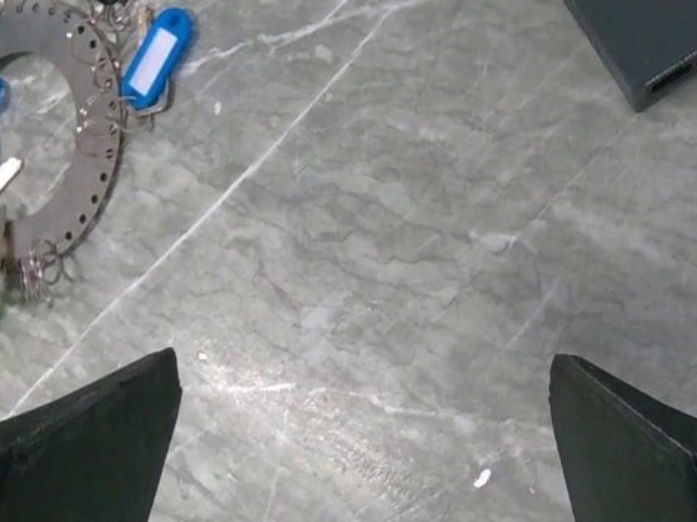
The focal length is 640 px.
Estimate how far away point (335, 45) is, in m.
0.257
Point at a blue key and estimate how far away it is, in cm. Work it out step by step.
Position in the image: (166, 45)
Opposite edges: (133, 105), (183, 9)
Apparent size = √((183 - 133)² + (105 - 9)²) = 108 px
Real size ≈ 4.8 cm
Depth = focal length × real size / apparent size = 640 × 4.8 / 108 = 28.4 cm
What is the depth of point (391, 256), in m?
0.244
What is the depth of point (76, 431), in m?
0.102
